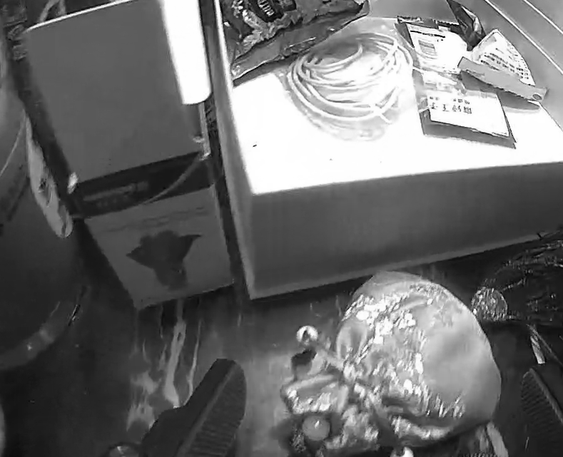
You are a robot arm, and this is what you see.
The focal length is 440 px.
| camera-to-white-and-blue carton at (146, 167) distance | 11.2 cm |
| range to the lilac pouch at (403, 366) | 12.1 cm |
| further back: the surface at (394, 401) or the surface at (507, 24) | the surface at (507, 24) |
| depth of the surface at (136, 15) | 7.7 cm |
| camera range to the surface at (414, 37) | 28.1 cm |
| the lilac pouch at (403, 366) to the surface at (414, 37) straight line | 24.6 cm |
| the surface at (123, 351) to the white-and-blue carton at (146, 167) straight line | 7.9 cm |
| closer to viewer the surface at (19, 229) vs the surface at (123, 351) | the surface at (19, 229) |
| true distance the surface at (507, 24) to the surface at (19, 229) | 33.4 cm |
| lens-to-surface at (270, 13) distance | 23.9 cm |
